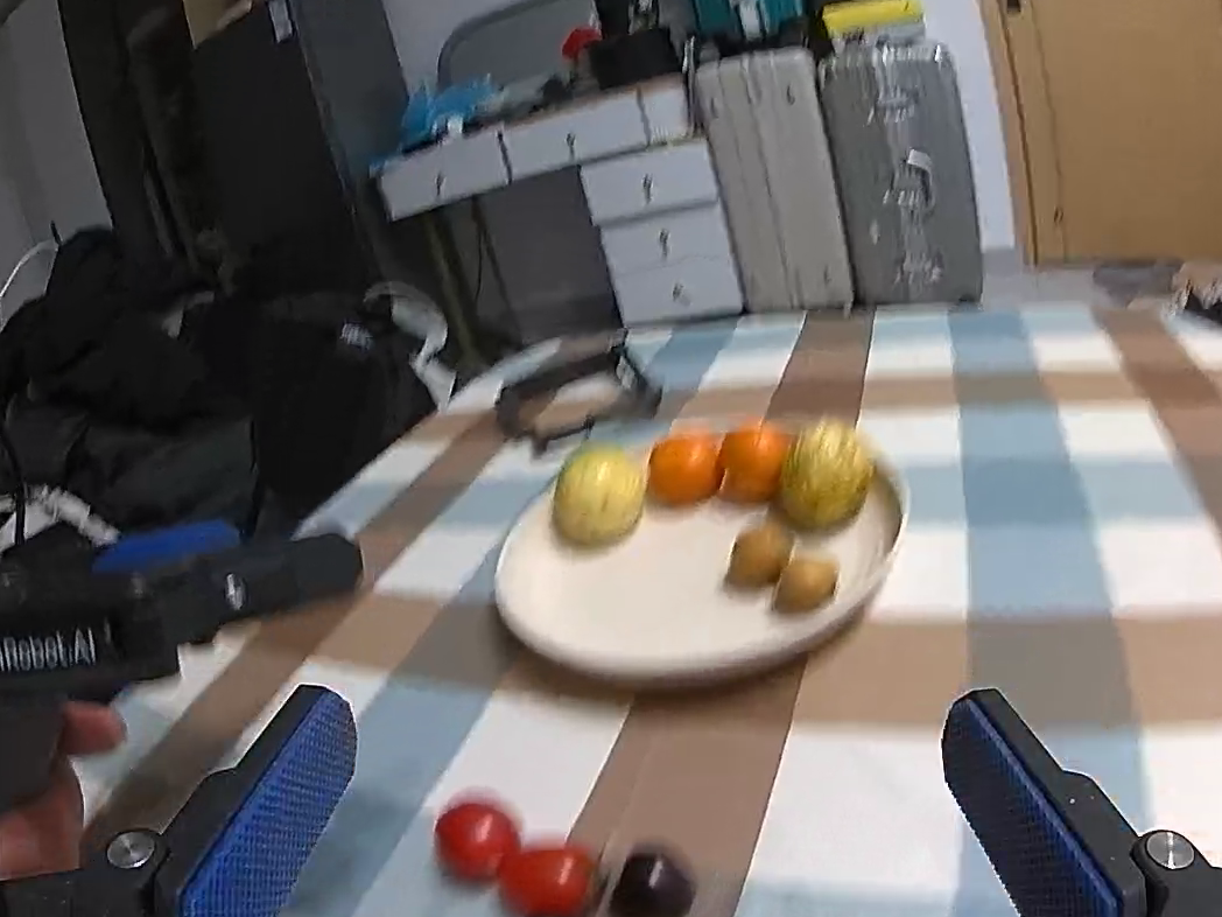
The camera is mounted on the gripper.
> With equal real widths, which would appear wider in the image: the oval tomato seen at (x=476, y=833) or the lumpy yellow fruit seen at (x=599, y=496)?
the oval tomato
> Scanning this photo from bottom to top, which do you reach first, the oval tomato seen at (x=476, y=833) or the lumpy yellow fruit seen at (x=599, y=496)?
the oval tomato
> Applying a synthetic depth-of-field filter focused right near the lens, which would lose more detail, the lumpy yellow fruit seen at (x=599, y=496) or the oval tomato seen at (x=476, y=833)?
the lumpy yellow fruit
